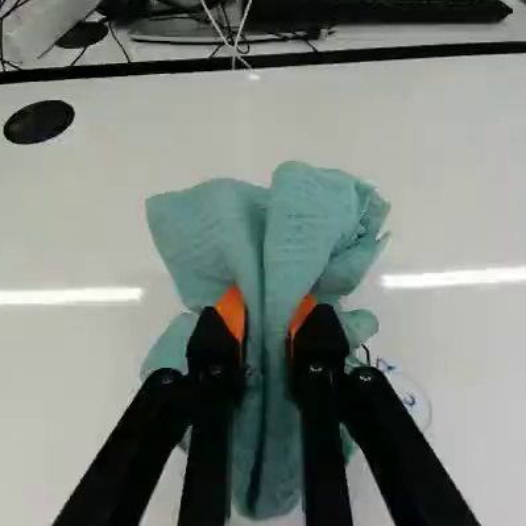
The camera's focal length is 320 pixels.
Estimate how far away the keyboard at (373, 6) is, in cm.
51.6
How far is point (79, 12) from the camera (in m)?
0.530
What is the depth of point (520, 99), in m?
0.420
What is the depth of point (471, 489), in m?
0.203
